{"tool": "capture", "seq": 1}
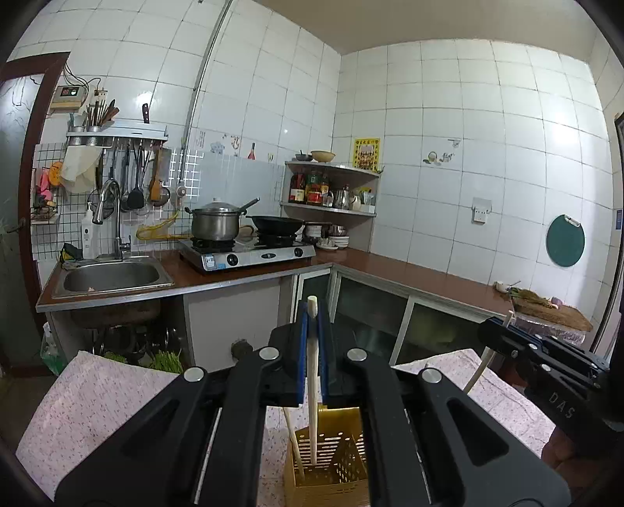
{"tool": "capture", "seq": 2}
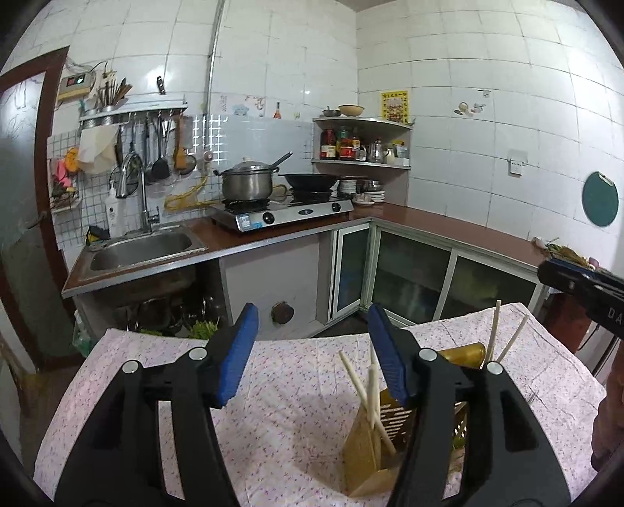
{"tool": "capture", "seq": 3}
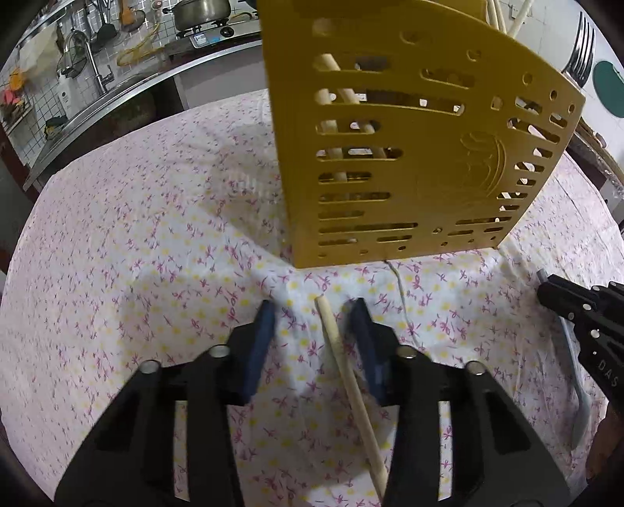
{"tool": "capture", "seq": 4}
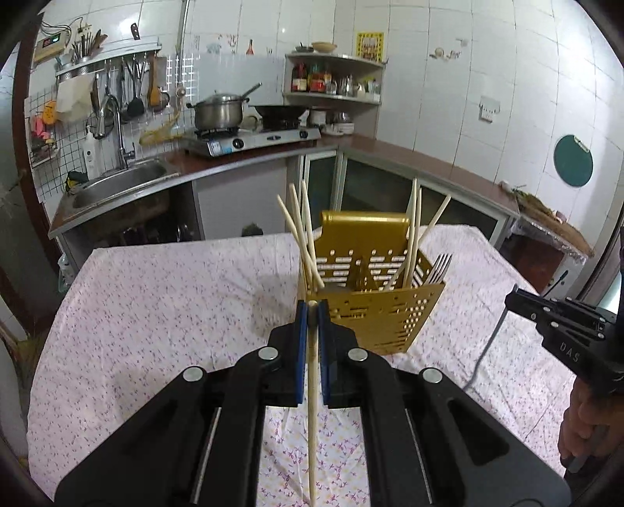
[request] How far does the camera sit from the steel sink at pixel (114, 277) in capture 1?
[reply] About 74.2 cm.
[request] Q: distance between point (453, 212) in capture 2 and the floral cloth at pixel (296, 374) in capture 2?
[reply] Just about 165.6 cm.
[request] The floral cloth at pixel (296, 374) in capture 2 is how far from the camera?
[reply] Depth: 35.0 cm.
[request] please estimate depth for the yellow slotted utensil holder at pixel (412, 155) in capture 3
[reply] About 7.7 cm.
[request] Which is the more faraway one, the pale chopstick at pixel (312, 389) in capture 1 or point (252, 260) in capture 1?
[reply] point (252, 260) in capture 1
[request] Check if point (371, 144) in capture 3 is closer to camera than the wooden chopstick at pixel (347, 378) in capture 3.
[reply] Yep
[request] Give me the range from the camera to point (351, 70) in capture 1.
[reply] It's about 190.8 cm away.
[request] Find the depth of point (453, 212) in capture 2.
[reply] Somewhere near 153.6 cm.
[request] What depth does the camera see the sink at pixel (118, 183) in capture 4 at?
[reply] The depth is 76.7 cm.
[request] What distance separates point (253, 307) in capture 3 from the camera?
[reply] Close to 12.2 cm.
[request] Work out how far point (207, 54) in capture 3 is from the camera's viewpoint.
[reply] Its depth is about 55.9 cm.
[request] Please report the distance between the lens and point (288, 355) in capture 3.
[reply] Its depth is about 10.9 cm.
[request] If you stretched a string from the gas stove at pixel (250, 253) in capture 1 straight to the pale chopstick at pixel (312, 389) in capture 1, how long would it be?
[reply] I'd say 104.8 cm.
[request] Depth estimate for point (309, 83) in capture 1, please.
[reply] Its depth is about 175.9 cm.
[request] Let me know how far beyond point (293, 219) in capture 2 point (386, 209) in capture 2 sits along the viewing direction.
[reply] Depth difference is 54.9 cm.
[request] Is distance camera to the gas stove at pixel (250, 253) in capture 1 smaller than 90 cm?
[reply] Nope
